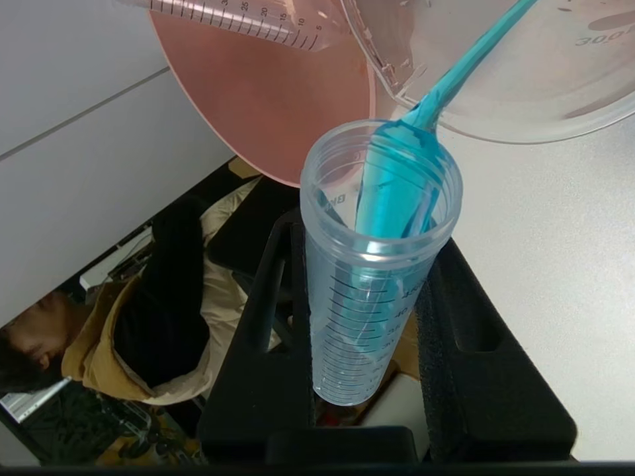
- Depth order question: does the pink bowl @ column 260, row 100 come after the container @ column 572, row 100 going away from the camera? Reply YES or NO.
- YES.
